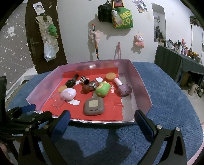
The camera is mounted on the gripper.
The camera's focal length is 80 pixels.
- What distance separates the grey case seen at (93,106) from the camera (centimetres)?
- 17.9 centimetres.
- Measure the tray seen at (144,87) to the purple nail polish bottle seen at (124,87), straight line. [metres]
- 0.078 metres.
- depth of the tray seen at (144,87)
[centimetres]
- 14.3 centimetres.
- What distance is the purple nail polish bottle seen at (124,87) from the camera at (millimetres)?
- 218 millimetres.
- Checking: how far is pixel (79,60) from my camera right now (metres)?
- 1.462 metres.
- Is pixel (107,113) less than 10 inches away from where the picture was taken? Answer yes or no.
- Yes.
